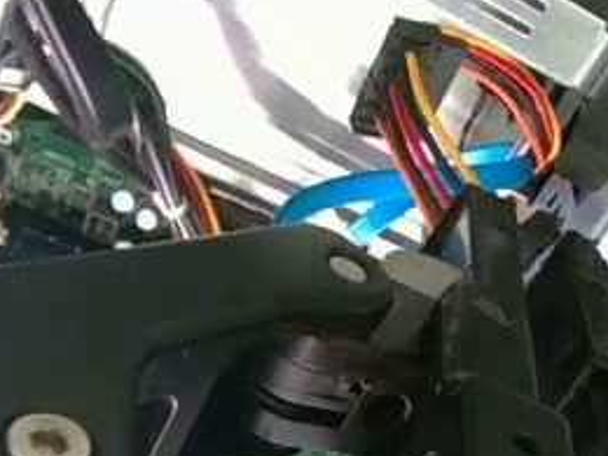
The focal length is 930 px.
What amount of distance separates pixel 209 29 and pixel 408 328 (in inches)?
9.14

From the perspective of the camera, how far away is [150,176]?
0.269 m

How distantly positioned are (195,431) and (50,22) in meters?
0.118

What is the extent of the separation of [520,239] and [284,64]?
201mm

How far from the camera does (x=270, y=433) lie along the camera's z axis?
0.107 m

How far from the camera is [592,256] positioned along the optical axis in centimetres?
14.9

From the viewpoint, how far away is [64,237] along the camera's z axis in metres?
0.348

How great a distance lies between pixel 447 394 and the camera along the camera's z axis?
0.312 feet

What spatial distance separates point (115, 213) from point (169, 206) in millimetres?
76

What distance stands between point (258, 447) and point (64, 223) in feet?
0.839

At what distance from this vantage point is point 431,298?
0.120m

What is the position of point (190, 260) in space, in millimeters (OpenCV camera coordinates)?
(-12, 4, 101)

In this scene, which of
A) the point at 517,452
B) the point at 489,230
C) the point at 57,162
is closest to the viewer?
the point at 517,452

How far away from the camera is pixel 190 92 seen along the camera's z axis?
0.340 m

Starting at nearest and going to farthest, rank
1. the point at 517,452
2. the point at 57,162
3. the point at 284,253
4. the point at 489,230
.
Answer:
the point at 517,452
the point at 284,253
the point at 489,230
the point at 57,162

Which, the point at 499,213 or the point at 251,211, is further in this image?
the point at 251,211

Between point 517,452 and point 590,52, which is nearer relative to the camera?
point 517,452

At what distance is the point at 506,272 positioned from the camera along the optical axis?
0.129 metres

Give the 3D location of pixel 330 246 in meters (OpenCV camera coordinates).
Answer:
(0.003, 0.002, 0.115)

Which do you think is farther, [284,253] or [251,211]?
[251,211]

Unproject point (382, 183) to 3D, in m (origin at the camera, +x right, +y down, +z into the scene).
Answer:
(0.018, -0.010, 0.207)

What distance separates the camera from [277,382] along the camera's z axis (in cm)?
10.6
